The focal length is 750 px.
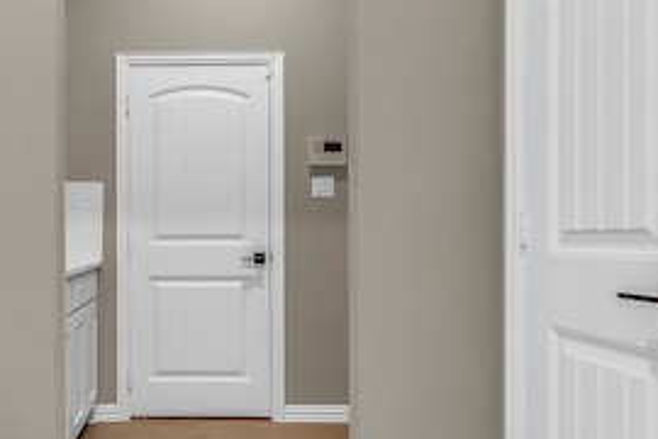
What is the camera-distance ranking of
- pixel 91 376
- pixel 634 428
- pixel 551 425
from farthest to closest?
pixel 91 376, pixel 551 425, pixel 634 428

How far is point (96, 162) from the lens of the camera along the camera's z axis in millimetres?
3972

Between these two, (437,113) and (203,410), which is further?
(203,410)

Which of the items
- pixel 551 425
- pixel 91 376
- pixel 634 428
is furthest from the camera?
pixel 91 376

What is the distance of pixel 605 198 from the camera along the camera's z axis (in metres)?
1.74

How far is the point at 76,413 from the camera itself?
327cm

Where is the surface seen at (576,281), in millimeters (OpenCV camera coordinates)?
(549, 144, 1859)

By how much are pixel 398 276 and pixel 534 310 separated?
362mm

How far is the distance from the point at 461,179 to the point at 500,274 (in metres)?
0.29

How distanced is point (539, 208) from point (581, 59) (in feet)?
1.28

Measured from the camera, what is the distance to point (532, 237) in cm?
206

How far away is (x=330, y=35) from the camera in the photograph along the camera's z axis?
4.17 m

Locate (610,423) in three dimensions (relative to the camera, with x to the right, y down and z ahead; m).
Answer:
(0.57, 0.43, 1.72)

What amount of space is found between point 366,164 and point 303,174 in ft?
6.55

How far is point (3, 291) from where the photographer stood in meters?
2.00

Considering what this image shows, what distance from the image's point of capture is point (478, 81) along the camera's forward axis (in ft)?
7.27

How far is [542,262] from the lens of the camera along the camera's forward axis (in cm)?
202

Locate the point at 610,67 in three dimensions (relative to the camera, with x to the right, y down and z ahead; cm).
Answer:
(57, -32, 171)

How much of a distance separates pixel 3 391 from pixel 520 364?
1.43m

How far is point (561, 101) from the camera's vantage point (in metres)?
1.91

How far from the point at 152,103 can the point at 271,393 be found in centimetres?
172

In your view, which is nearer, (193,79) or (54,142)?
(54,142)

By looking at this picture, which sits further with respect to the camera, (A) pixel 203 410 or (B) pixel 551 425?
(A) pixel 203 410
